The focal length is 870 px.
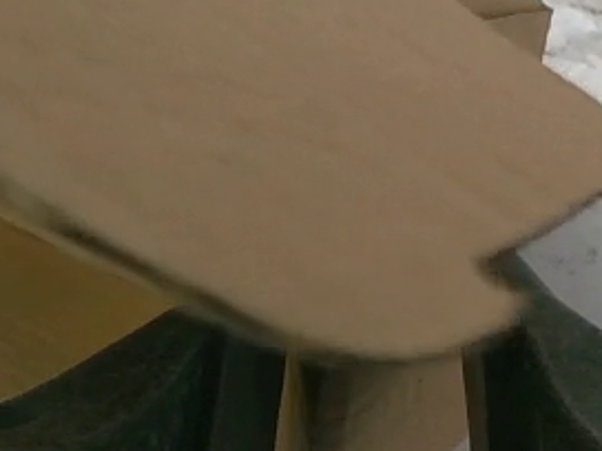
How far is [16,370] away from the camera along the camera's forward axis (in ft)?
0.671

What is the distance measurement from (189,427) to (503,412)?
3.0 cm

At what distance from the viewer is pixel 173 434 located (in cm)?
7.5

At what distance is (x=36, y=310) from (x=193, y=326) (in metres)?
0.124

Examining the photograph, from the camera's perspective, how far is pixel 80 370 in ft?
0.305

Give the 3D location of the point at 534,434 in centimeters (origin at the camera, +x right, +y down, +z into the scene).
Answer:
(1.9, 1.7, 6.9)

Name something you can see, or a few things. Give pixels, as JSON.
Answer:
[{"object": "box", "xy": [213, 102]}]

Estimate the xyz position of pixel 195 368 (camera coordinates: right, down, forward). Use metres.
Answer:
(-0.010, 0.014, 0.090)

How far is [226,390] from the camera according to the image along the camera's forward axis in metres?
0.094

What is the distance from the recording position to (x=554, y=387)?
0.080 metres

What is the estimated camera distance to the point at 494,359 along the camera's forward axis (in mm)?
95

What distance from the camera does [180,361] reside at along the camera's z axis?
92 mm

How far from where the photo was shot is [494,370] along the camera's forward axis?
0.093m
